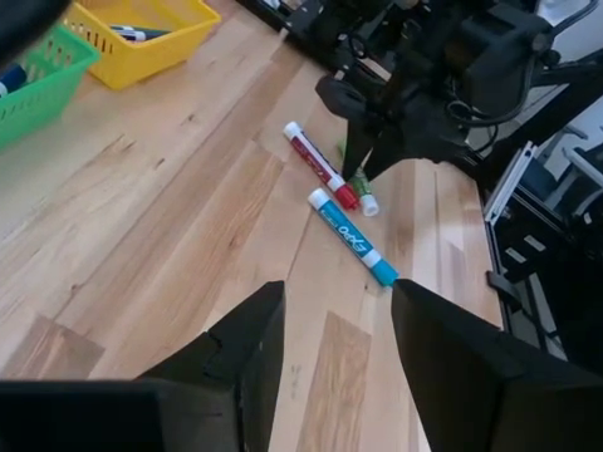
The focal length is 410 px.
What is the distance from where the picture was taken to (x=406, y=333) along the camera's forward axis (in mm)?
94

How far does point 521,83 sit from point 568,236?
0.515 meters

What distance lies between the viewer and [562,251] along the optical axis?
76.0 centimetres

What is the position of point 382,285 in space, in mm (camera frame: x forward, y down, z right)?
(402, 59, 80)

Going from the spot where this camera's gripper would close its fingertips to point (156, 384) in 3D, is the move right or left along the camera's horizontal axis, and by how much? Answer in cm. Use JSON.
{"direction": "left", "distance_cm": 2.4}

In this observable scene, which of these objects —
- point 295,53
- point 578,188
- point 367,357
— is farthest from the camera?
point 578,188

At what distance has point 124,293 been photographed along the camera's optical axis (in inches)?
10.14

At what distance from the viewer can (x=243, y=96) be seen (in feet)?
1.550

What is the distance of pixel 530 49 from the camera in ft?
1.125

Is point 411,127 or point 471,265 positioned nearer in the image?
point 411,127

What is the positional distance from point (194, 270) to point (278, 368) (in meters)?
0.217

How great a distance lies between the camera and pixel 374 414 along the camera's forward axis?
304mm

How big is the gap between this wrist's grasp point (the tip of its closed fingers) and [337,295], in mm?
254

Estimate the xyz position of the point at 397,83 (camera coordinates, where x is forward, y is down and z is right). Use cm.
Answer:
(39.2, -13.7, 9.3)

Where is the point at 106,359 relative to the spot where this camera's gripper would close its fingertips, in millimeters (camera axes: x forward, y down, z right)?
(119, 55, -121)

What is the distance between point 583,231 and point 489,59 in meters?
0.570

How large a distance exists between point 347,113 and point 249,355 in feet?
1.243

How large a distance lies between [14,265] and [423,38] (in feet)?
1.190

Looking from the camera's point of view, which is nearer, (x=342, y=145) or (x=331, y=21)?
(x=342, y=145)

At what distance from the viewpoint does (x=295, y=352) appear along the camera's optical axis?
0.301 metres

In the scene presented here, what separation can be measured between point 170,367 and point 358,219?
398mm

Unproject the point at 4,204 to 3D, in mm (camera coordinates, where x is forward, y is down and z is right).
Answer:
(250, -13, -183)

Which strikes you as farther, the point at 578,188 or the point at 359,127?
the point at 578,188

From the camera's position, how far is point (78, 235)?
0.866ft

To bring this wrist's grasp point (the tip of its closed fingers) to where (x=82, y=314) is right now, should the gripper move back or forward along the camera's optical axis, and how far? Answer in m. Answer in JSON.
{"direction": "forward", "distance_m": 0.127}

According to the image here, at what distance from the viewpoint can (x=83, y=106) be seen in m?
0.332

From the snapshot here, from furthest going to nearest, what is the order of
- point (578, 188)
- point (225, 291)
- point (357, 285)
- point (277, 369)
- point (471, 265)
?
point (578, 188), point (471, 265), point (357, 285), point (225, 291), point (277, 369)
